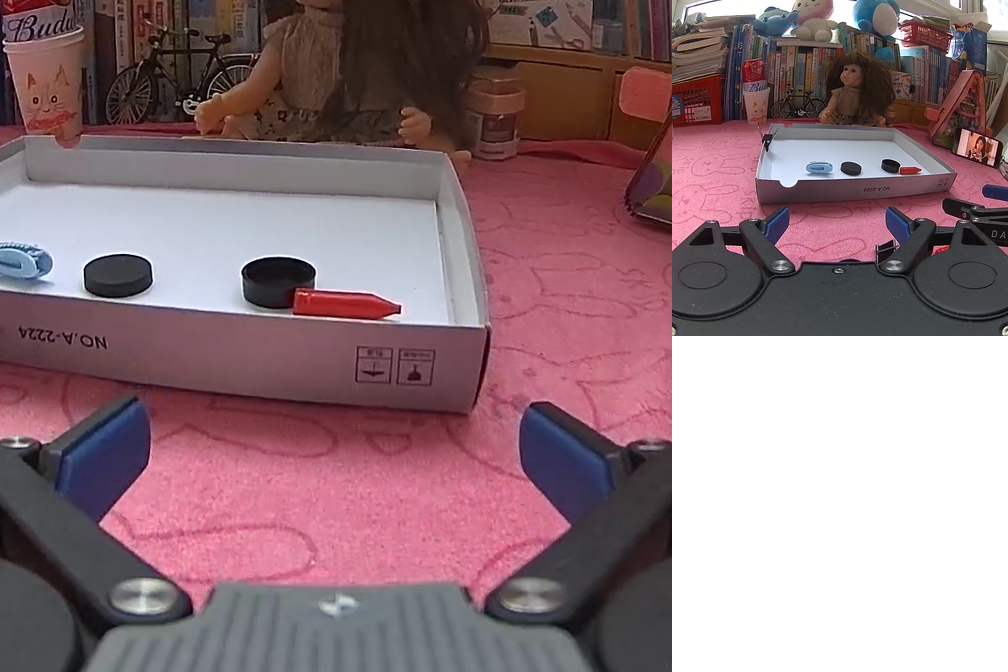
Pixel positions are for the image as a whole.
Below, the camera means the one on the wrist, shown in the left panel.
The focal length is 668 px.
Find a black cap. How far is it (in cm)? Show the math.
Pixel: (277, 284)
Endpoints: (243, 282), (313, 282)
Size in the image = 313 - 243 = 70 px
True size ~ 3.2 cm
Distance from the camera = focal length * true size / size in the image = 668 * 3.2 / 70 = 30.5 cm
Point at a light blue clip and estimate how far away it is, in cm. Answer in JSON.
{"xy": [15, 263], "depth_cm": 29.8}
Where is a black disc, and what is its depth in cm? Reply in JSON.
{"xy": [119, 272], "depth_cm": 30.1}
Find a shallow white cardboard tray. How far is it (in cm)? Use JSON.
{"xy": [171, 343], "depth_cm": 22.5}
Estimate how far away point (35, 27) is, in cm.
51.5
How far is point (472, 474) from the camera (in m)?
0.201
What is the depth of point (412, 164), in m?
0.425
